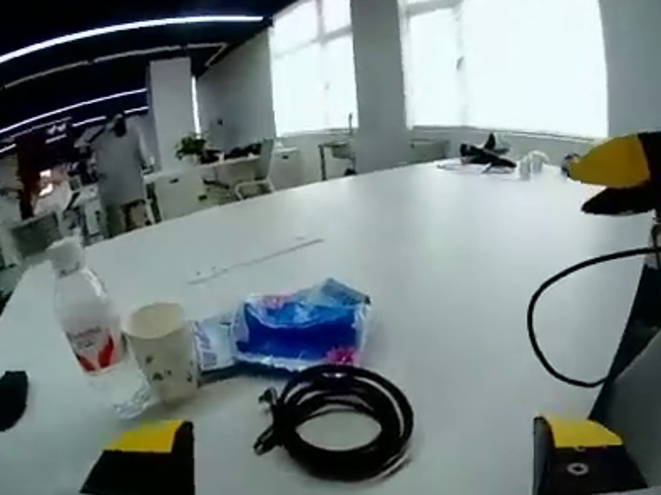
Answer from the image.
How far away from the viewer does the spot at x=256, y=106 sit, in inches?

203.6 inches

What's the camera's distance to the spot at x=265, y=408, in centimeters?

29.1 centimeters

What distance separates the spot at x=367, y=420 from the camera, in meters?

0.267 meters

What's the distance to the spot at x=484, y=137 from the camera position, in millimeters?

2439 millimeters

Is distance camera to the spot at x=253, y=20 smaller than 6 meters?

yep

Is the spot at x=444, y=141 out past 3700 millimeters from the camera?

nope

